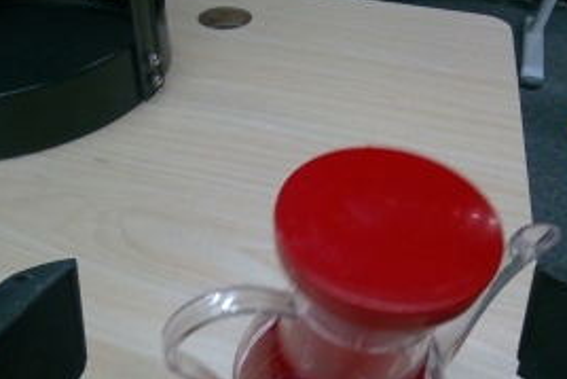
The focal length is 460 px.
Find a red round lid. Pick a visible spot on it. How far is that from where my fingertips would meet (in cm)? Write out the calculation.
Where the fingertips would meet: pixel (293, 272), depth ≈ 11.2 cm
Red round lid: pixel (390, 240), depth ≈ 8.5 cm
Ahead = object depth - fingertip depth = 8.5 - 11.2 = -2.7 cm
Right of the fingertips ≈ 1.6 cm
Down from the fingertips ≈ -0.7 cm
Total distance = √(ahead² + right² + down²) = √((-2.7)² + 1.6² + (-0.7)²) = 3.2 cm
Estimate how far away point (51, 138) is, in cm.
28.7
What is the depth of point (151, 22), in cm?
29.9
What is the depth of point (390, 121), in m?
0.311
